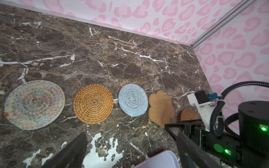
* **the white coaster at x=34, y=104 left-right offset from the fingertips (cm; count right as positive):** -21.7
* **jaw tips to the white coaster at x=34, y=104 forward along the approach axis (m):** 0.113
